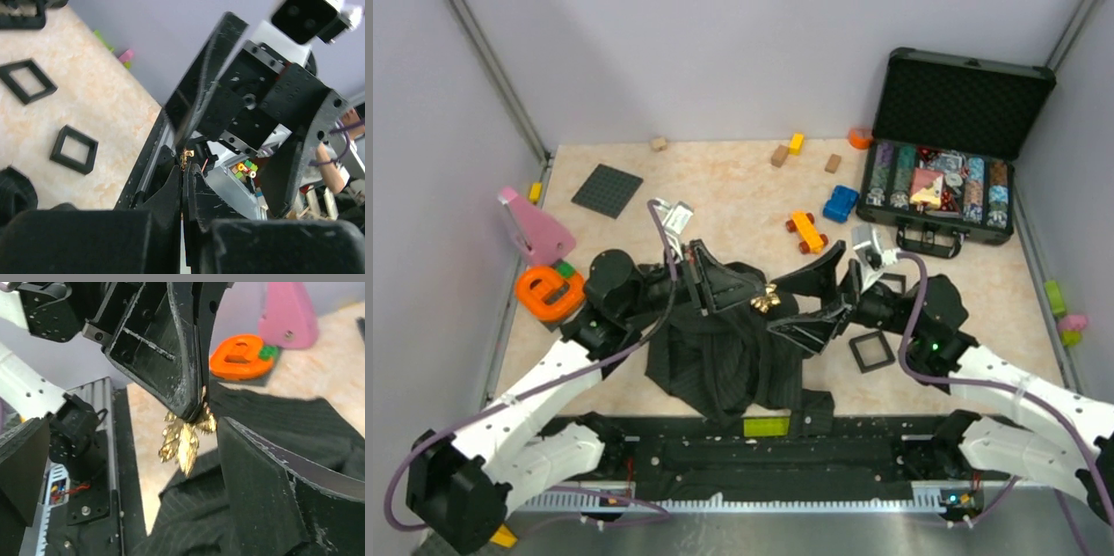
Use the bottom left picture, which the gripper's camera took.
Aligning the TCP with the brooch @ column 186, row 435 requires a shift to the right.
